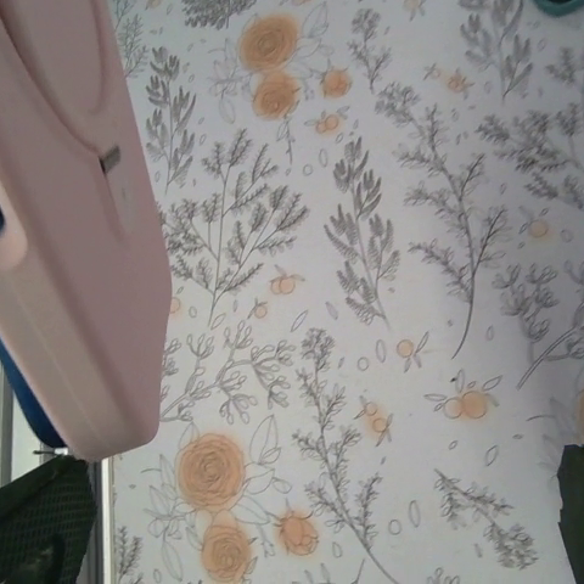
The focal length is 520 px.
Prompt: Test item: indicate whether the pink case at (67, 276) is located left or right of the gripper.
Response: Left, as far as I can tell.

